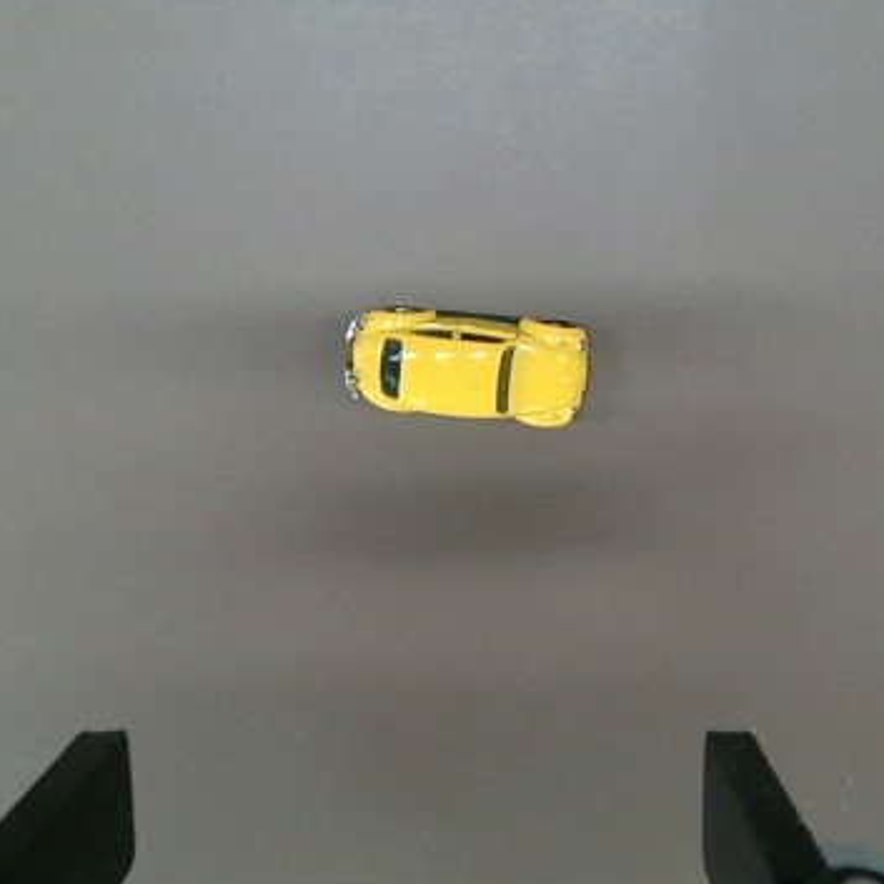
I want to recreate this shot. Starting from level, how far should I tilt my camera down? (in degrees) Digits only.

73

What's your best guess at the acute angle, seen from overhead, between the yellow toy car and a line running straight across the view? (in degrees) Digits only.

6

